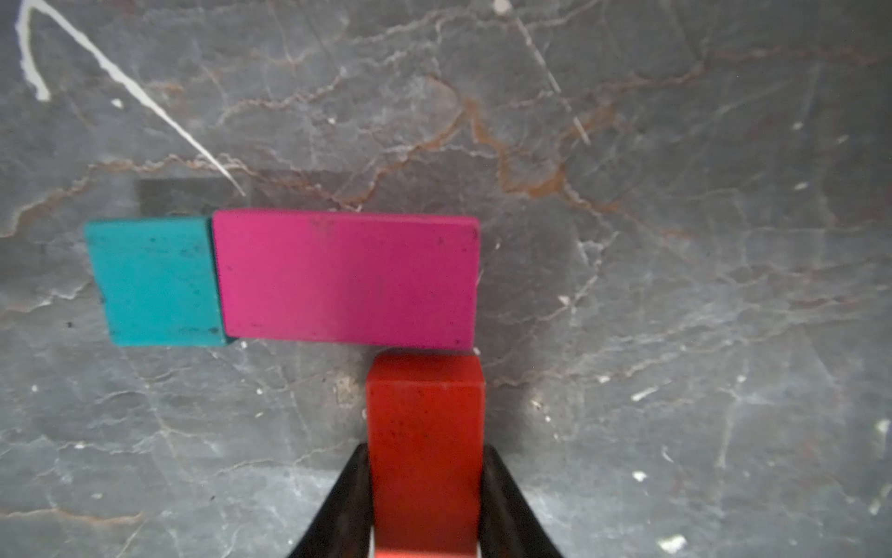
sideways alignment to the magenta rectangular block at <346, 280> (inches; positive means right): -0.8
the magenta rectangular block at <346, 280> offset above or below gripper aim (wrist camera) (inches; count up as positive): 2.2
